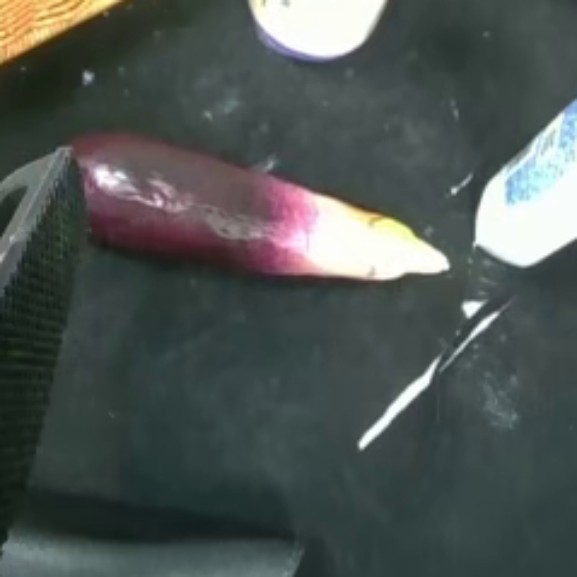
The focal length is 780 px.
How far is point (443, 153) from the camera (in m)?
0.382
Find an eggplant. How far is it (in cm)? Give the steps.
Location: (187, 206)
Edges: (248, 268), (264, 176)
Apparent size = sqrt((264 - 248)**2 + (268 - 176)**2) = 93 px
Physical size ~ 3.8 cm
Depth = focal length * physical size / apparent size = 780 * 3.8 / 93 = 31.9 cm
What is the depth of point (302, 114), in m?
0.373
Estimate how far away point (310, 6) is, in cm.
34.8
